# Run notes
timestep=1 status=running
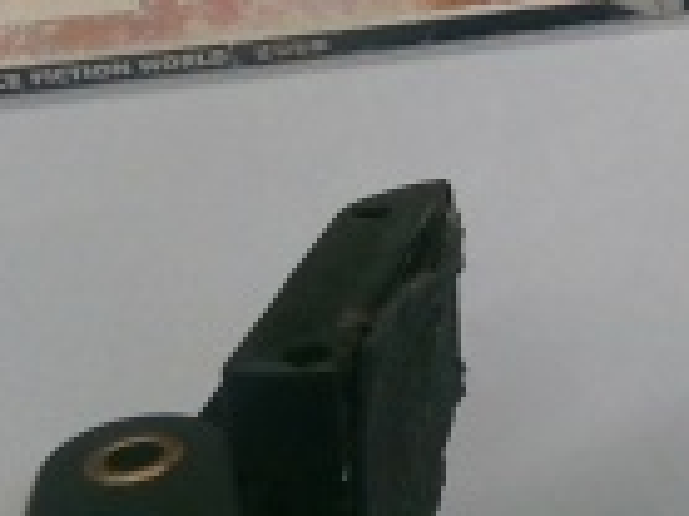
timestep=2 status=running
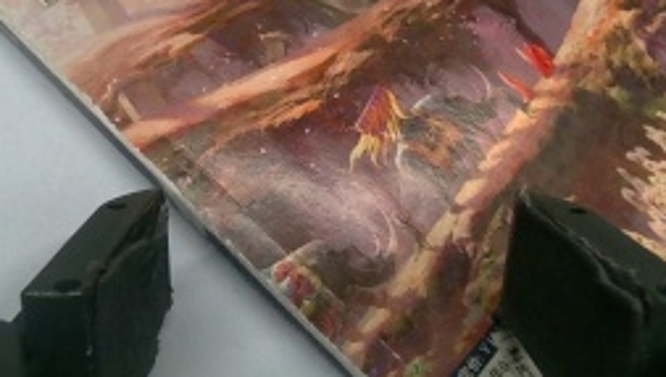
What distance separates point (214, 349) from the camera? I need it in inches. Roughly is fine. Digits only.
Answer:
4
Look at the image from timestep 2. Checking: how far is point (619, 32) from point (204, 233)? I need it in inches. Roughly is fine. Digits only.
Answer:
5
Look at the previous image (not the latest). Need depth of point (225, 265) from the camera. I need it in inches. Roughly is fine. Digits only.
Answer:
7
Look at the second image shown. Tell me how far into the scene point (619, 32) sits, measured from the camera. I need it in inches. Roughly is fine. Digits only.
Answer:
6
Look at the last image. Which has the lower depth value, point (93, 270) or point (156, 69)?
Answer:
point (93, 270)
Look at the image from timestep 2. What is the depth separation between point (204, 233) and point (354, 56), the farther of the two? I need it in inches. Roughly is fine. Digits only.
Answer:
1
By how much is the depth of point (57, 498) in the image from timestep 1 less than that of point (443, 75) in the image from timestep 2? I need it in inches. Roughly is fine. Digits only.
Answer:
3
